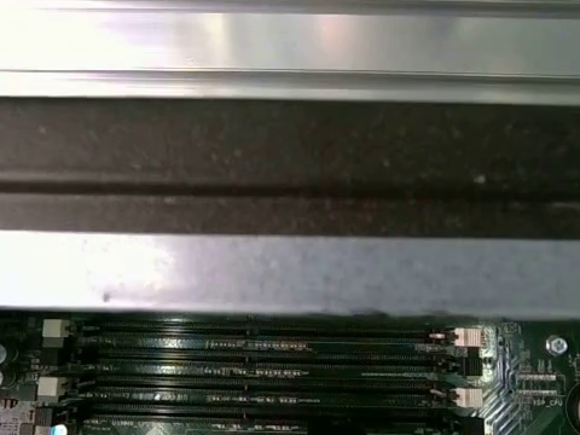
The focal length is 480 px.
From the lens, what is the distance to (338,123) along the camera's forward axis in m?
0.041

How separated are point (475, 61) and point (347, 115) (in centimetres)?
21.7

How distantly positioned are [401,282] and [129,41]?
23.7cm

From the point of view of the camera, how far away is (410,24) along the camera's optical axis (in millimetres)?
236

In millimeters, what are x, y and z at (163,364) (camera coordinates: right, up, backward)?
(-48, -56, -181)

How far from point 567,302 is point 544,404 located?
16.8 cm

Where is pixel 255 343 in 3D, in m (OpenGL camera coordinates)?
(-0.013, -0.049, -0.182)

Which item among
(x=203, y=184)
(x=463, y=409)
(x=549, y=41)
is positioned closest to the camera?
(x=203, y=184)

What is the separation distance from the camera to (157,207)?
41mm

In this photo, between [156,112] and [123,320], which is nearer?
[156,112]

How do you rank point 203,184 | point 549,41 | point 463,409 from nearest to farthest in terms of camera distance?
point 203,184, point 463,409, point 549,41

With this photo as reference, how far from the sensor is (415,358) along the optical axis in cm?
17.8

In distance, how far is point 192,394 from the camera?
179 mm

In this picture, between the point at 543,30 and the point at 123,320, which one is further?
the point at 543,30

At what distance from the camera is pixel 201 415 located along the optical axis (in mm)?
177

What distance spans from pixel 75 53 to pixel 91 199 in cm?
23.0

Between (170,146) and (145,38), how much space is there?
0.223 metres

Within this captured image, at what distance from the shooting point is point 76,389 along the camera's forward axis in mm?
172

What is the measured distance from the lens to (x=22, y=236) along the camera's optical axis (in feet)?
0.135

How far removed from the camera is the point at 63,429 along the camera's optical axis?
0.171m

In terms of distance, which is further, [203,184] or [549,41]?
[549,41]

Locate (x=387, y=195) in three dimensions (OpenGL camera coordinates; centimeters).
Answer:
(0.8, 0.2, -4.1)

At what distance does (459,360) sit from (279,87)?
14.5cm
